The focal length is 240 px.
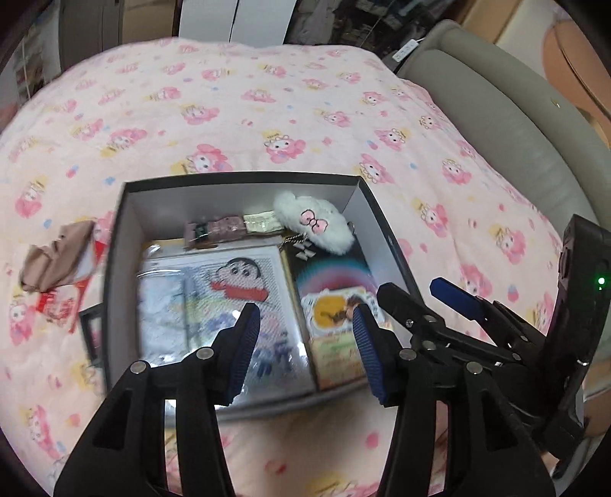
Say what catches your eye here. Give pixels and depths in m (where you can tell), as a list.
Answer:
- cartoon-boy packet (229, 298): 0.234 m
- grey padded headboard (515, 133)
- black box (114, 244): 0.169 m
- beige cloth (53, 260)
- pink cartoon-print blanket (267, 114): 0.459 m
- red-and-white packet (65, 306)

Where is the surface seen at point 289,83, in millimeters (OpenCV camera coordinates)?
(-45, -499, 577)

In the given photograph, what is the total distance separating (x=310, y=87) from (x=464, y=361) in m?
0.75

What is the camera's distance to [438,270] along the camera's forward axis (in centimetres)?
36.5

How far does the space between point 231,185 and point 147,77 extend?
1.994 ft

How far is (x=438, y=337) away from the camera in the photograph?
0.10 metres

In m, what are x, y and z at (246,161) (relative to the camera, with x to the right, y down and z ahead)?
(-0.101, -0.155, 0.383)

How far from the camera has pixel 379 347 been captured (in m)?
0.08

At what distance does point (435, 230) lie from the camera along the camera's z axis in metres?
0.41

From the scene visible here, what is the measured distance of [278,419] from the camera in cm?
19.9

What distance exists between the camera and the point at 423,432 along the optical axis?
41 millimetres

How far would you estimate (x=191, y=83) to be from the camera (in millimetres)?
457

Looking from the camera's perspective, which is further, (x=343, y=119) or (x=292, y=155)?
(x=343, y=119)

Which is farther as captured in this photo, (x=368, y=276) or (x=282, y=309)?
(x=368, y=276)

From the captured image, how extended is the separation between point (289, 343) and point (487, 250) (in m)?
0.41

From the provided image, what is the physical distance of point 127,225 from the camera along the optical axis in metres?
0.20

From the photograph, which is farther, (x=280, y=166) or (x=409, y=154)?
(x=409, y=154)

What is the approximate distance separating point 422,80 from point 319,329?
1.20m
